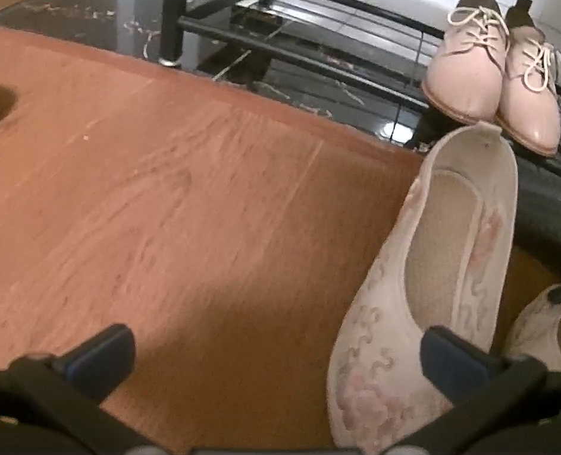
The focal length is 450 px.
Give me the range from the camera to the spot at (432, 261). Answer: about 25.8 centimeters
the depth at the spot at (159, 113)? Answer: about 39.3 centimeters
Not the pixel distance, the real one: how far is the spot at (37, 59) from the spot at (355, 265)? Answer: about 42.6 centimeters
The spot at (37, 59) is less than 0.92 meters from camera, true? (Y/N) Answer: Y
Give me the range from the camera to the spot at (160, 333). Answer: about 24.0 centimeters
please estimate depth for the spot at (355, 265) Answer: about 30.6 centimeters
